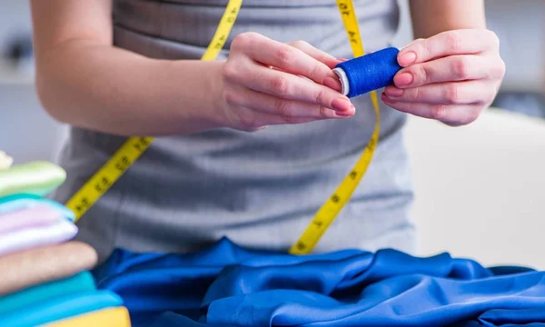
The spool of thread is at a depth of 1.16 m.
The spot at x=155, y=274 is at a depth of 1.25 m.
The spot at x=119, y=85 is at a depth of 1.36 m.
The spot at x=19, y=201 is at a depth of 0.98 m.
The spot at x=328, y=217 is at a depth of 1.46 m.
